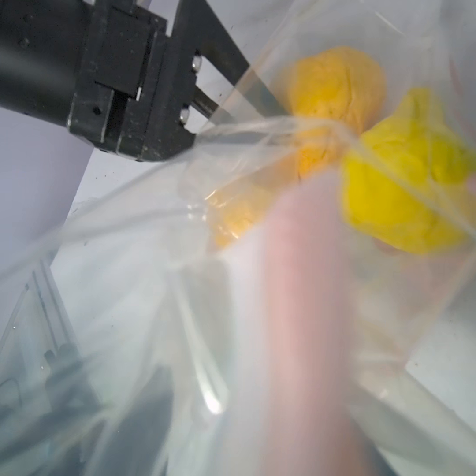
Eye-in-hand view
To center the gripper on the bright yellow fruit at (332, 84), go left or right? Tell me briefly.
I'm going with right.
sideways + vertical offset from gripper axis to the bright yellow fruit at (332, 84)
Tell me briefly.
Shift 52 millimeters to the right and 74 millimeters up.
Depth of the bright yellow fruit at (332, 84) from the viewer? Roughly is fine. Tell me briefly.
158 millimeters from the camera.
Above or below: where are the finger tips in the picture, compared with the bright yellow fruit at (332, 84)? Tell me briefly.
The finger tips appear below the bright yellow fruit at (332, 84) in the picture.
